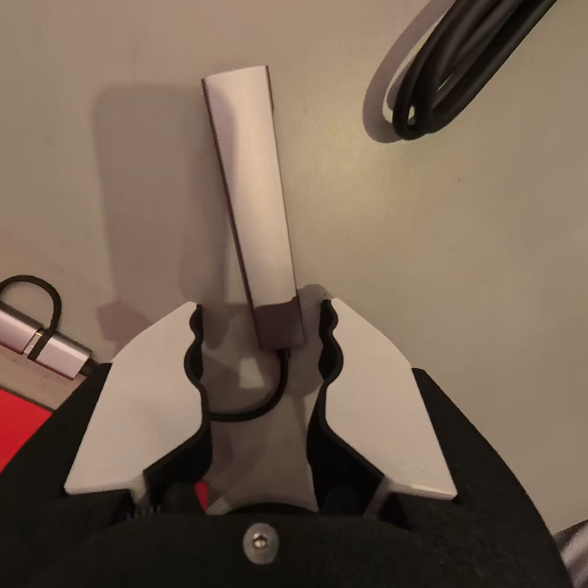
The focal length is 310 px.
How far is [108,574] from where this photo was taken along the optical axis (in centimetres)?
3.9

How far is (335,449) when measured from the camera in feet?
0.217

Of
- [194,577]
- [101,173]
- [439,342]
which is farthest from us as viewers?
[439,342]

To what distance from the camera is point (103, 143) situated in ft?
0.374

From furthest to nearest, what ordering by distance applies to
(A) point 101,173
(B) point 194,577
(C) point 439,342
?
(C) point 439,342
(A) point 101,173
(B) point 194,577

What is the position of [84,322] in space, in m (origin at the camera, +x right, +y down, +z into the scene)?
(-0.100, 0.015, 0.139)

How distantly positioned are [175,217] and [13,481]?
0.099m

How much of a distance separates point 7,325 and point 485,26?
0.199 meters

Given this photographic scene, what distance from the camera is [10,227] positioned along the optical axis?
0.396 feet

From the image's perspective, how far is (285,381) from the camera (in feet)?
0.511

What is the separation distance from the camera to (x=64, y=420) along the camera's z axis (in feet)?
0.215

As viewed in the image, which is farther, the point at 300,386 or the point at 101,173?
the point at 300,386

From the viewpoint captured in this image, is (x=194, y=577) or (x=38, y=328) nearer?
(x=194, y=577)

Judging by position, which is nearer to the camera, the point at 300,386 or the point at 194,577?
the point at 194,577

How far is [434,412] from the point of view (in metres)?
0.078

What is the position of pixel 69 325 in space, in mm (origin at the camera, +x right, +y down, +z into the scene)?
(-107, 16, 139)

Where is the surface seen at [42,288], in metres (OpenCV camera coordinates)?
(-0.114, -0.001, 0.132)

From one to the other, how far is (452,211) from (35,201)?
0.544ft

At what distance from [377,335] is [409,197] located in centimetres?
6.0

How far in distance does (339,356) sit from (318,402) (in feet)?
0.065

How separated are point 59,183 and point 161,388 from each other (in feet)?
0.313

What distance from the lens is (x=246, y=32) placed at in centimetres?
10.8

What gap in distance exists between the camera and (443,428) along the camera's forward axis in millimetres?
74
